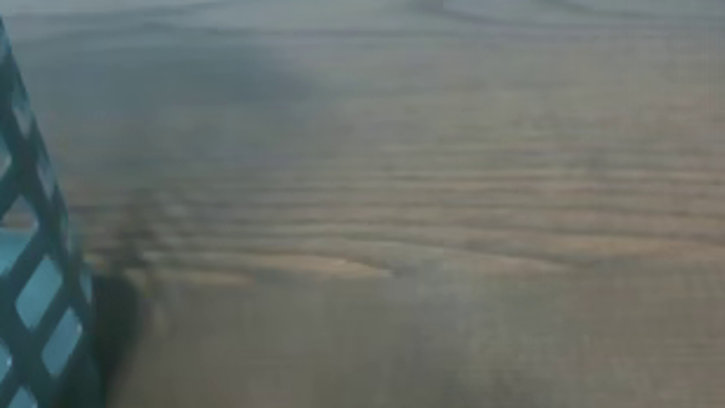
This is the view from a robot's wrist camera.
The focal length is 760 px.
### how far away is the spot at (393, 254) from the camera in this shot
~32.8 cm.

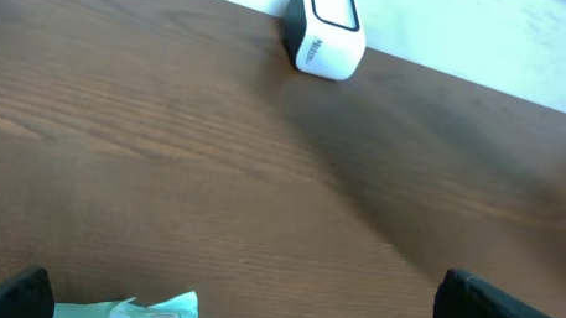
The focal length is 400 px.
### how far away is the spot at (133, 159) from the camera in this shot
~29.4 cm.

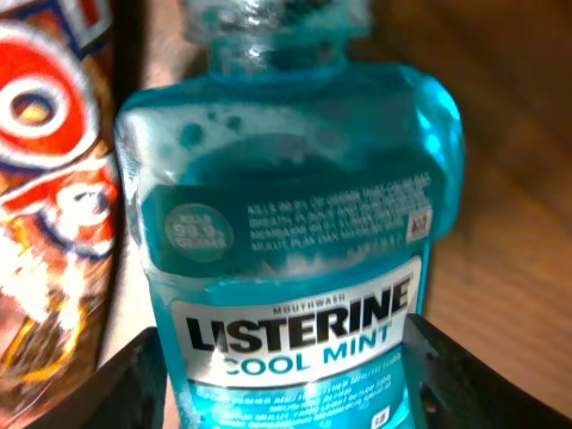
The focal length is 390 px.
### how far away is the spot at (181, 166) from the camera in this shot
~7.0 cm.

